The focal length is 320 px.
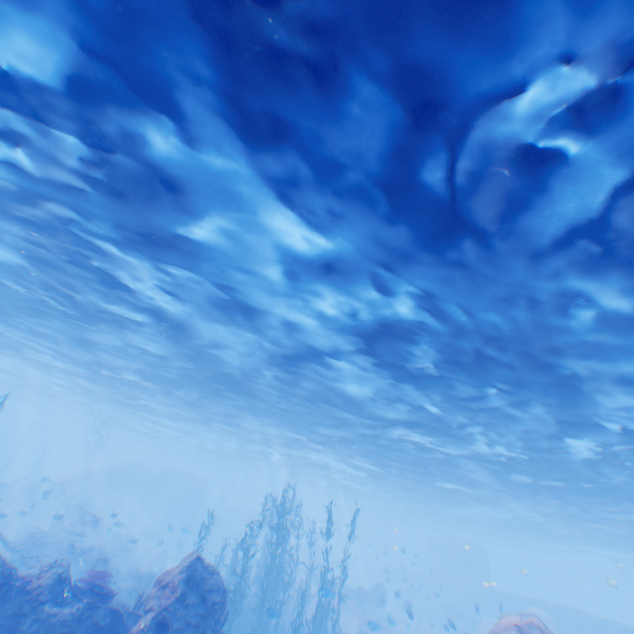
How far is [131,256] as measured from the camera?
38.8 feet

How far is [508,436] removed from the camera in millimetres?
16719

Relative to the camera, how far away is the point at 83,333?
19625 millimetres

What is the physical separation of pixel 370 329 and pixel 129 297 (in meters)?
11.0

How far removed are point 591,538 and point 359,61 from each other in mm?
46218

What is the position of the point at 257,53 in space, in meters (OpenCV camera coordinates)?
(-1.09, -4.80, 5.78)

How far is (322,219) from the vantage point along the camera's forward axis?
838 centimetres

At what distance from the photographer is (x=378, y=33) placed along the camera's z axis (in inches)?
203

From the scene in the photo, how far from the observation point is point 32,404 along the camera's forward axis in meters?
52.6

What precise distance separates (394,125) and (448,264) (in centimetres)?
389

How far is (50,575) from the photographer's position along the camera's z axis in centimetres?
959

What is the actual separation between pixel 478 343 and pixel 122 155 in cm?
1218

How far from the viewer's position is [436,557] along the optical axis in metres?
45.5

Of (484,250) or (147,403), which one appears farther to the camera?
(147,403)

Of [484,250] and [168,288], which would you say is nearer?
[484,250]

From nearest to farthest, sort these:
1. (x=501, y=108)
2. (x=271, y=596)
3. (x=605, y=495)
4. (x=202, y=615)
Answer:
(x=501, y=108)
(x=202, y=615)
(x=271, y=596)
(x=605, y=495)

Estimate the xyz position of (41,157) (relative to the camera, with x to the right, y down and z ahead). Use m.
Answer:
(-7.82, -4.53, 8.98)

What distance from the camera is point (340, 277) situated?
32.9 ft

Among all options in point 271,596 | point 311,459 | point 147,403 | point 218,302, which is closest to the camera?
point 218,302

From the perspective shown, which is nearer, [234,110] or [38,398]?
[234,110]

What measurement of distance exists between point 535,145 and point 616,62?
4.46 ft

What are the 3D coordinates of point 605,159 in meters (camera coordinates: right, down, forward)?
(5.29, -2.88, 5.80)

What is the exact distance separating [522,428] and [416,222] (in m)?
13.4
